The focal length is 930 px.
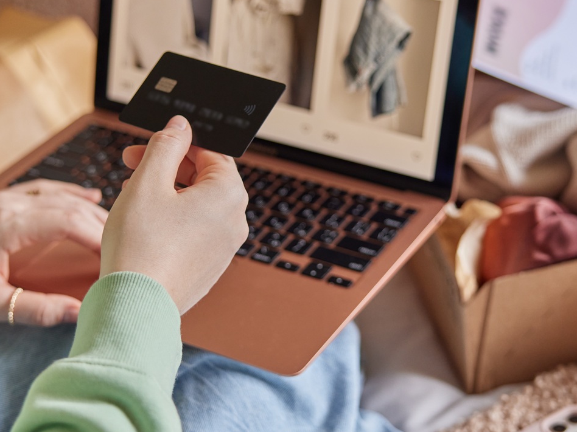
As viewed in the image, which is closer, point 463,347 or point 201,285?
point 201,285

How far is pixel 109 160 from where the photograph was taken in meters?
0.81

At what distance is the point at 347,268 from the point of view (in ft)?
2.21

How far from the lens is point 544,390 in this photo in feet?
2.36

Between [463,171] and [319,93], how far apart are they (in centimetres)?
18

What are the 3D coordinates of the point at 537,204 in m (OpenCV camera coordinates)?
(0.20, -0.01, 0.76)

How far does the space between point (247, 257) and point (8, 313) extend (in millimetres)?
171

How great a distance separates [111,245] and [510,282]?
351 millimetres

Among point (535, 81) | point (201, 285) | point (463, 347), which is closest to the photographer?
point (201, 285)

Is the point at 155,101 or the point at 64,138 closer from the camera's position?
the point at 155,101

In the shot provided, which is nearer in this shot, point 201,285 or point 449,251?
point 201,285

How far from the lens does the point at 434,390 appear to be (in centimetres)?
76

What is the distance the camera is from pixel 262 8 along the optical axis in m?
0.77

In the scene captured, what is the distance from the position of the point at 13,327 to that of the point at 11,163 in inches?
10.8

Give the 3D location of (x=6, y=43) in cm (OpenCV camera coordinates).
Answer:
(-30, -18, 97)

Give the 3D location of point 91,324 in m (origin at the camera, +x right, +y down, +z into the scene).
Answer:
(-0.09, 0.05, 0.42)

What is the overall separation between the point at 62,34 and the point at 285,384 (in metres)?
0.52

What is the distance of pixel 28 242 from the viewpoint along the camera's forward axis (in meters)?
0.64

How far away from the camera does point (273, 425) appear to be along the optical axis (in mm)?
629

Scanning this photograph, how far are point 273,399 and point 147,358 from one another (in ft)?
0.80

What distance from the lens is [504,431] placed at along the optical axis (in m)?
0.69

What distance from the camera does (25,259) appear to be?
2.20 feet

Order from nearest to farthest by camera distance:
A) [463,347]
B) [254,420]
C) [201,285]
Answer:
[201,285] → [254,420] → [463,347]
